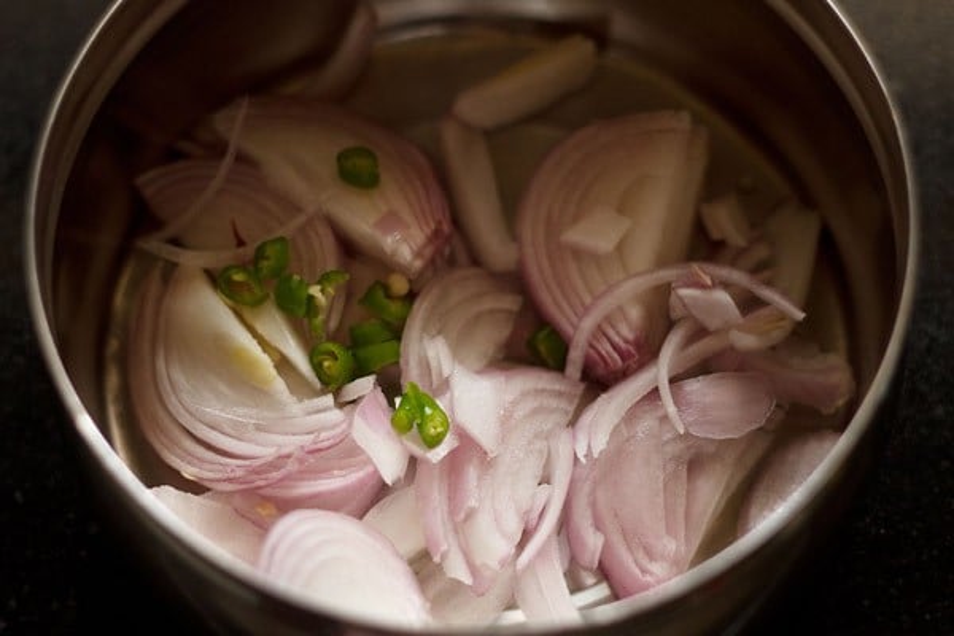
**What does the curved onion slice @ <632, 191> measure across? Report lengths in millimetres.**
Somewhere near 31 mm.

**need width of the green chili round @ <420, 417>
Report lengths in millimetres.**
About 8 mm.

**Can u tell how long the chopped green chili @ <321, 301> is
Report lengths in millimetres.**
It comes to about 12 mm.

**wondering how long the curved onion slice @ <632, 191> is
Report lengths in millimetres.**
About 48 mm.

